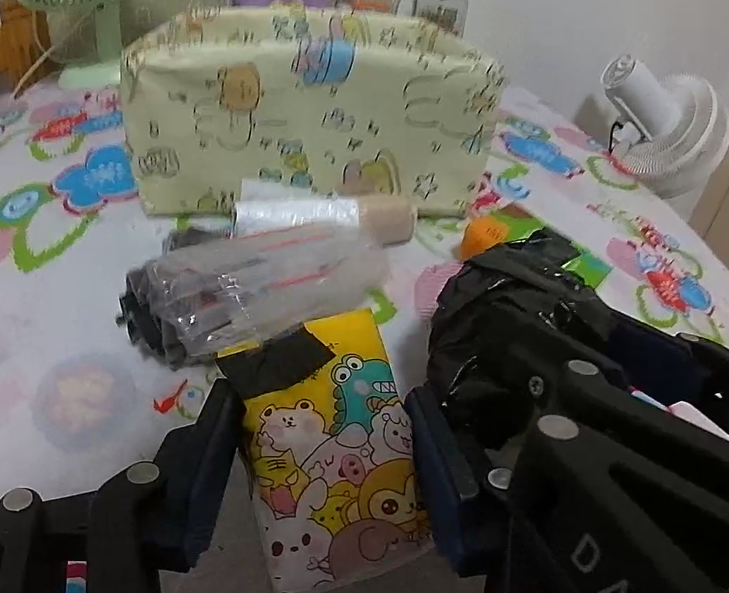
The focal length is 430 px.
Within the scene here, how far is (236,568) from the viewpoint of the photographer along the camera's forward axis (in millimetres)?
110

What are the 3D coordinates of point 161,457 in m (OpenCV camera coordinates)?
(-0.041, 0.034, 0.078)

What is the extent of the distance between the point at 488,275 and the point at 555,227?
16.8cm

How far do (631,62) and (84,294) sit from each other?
0.84 metres

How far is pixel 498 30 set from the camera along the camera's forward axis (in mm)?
643

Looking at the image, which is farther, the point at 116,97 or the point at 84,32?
the point at 84,32

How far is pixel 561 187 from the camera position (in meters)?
0.32

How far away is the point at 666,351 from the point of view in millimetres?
103

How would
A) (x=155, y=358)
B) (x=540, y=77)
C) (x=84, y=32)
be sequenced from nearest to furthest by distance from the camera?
(x=155, y=358), (x=84, y=32), (x=540, y=77)

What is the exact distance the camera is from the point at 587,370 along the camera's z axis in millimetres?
82

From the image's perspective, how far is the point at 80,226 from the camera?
0.21m

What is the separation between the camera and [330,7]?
48.3cm

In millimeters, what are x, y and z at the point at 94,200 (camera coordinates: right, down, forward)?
(-171, -61, 234)

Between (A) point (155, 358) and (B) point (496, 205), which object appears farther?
(B) point (496, 205)

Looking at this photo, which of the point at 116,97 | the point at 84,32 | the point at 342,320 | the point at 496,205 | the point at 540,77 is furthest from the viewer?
the point at 540,77

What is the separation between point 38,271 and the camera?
184 mm

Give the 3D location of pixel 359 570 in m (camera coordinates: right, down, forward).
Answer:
(0.000, 0.065, 0.089)

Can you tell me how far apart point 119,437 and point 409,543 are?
0.11 m

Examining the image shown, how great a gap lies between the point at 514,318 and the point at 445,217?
0.503 ft

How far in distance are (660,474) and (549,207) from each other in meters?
0.27

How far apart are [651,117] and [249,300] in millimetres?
810

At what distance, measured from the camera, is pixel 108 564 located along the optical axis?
4.8 cm

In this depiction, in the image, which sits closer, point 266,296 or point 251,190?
point 266,296
